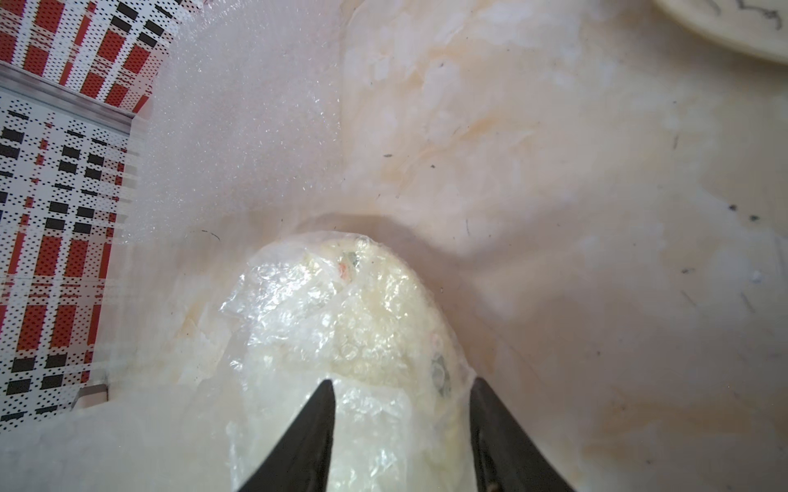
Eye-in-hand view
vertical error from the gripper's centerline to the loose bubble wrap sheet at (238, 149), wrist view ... 4.0 cm up
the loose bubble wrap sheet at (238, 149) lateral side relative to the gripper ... Left
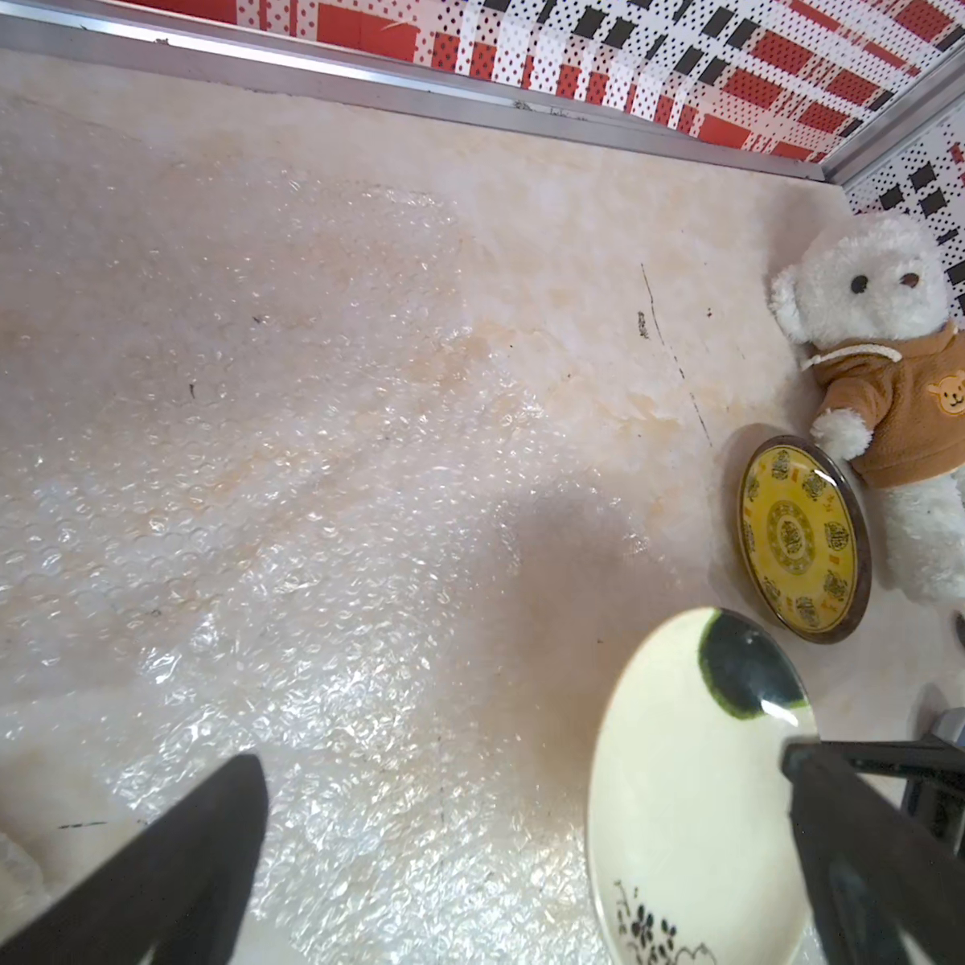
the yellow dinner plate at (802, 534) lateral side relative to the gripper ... Right
